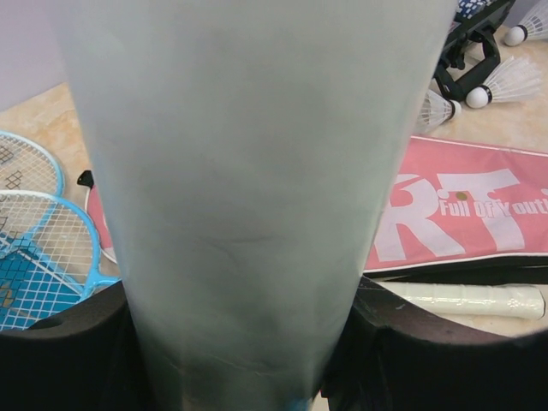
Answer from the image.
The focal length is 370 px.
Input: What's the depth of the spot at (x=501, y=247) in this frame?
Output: approximately 14.8 inches
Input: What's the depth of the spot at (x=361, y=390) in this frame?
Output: approximately 3.2 inches
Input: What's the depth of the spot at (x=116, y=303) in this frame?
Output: approximately 3.4 inches
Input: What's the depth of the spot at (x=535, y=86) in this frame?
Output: approximately 19.6 inches
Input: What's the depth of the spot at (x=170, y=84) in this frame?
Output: approximately 1.9 inches
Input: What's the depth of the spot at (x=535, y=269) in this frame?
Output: approximately 14.9 inches
